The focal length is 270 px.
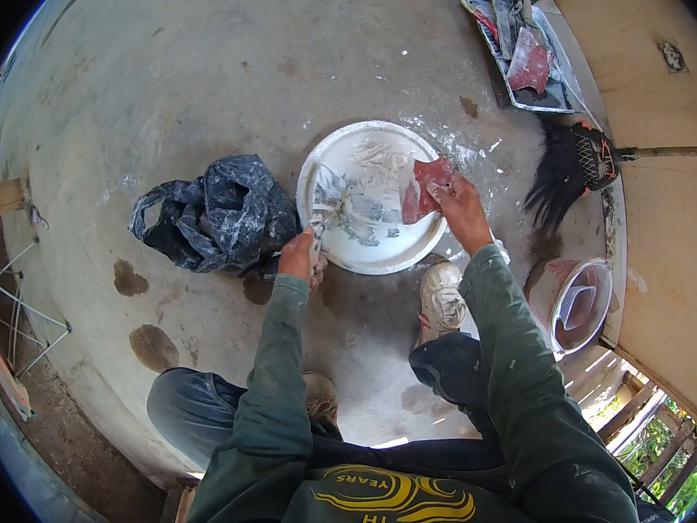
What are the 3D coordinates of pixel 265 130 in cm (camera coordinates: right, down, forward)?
(-16.8, -25.8, 47.0)

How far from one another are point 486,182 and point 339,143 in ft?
1.058

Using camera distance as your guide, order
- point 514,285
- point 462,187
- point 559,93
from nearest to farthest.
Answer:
point 514,285 < point 462,187 < point 559,93

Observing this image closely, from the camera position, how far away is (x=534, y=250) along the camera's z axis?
1.829 feet

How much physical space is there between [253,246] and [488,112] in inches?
22.00

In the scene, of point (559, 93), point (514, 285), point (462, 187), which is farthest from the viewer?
point (559, 93)

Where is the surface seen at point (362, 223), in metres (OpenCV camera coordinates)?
(0.027, -0.075, 0.522)

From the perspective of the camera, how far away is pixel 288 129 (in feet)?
1.554

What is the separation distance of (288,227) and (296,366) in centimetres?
24.1

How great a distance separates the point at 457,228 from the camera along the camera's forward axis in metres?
0.360

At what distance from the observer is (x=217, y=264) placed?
0.415 m

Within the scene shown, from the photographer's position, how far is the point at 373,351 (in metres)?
0.591

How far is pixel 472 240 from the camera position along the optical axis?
0.346 meters

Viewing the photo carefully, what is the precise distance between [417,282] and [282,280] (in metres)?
0.299

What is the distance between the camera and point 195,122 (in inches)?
17.54

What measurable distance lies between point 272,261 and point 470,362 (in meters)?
0.409

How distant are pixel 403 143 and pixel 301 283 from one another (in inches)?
13.04

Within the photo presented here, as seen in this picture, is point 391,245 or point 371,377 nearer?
point 391,245

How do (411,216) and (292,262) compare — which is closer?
(292,262)

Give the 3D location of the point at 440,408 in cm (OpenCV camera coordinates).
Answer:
(26.0, 42.5, 66.2)

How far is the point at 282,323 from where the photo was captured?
14.19 inches

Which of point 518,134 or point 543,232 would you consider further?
point 543,232

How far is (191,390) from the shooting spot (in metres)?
0.301
